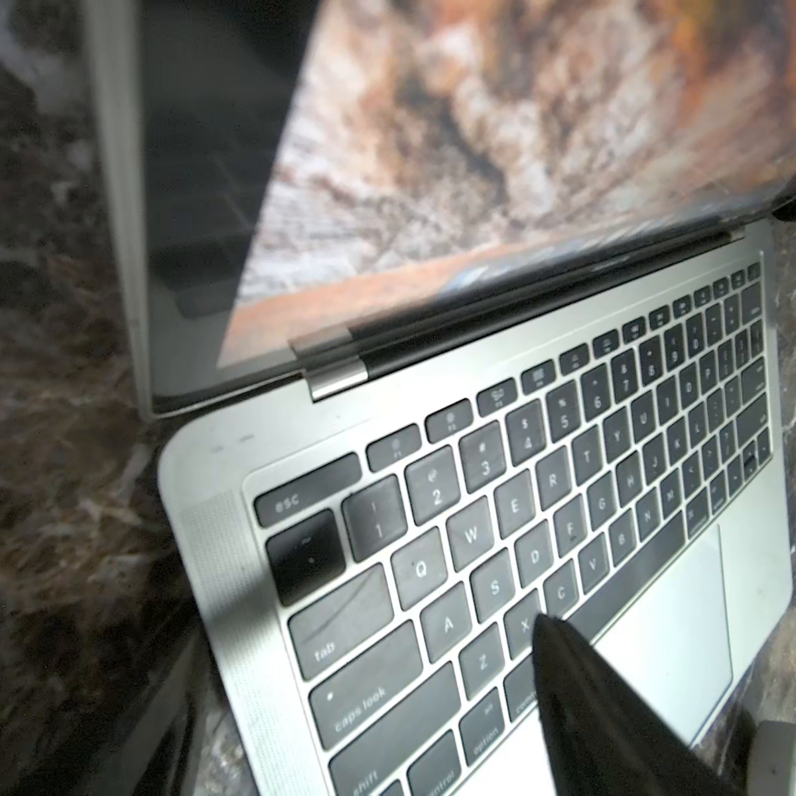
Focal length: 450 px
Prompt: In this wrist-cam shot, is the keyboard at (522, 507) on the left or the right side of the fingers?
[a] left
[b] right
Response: [b]

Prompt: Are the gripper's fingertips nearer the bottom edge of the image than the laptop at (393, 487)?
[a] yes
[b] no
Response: [a]

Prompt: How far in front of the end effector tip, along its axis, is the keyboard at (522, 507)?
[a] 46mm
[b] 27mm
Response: [a]

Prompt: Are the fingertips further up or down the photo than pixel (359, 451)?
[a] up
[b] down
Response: [b]

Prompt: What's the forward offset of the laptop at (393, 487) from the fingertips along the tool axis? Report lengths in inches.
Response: 1.1in

